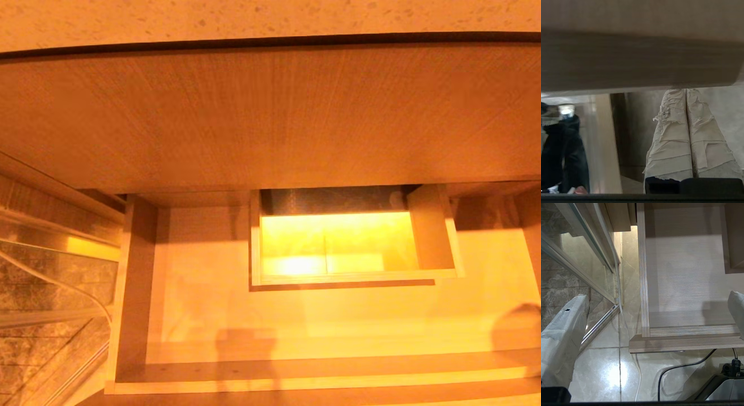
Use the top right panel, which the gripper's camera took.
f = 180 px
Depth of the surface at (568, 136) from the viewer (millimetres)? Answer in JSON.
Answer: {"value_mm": 1147}
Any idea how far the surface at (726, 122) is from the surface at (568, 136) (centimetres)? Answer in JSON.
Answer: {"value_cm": 109.8}
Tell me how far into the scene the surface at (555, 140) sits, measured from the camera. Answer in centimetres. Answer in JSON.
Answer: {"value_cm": 114.4}
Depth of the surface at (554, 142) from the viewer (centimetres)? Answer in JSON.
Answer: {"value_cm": 114.1}
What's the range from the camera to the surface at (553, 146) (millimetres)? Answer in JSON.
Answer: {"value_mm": 1132}
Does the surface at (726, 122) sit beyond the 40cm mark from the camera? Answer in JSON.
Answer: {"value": false}
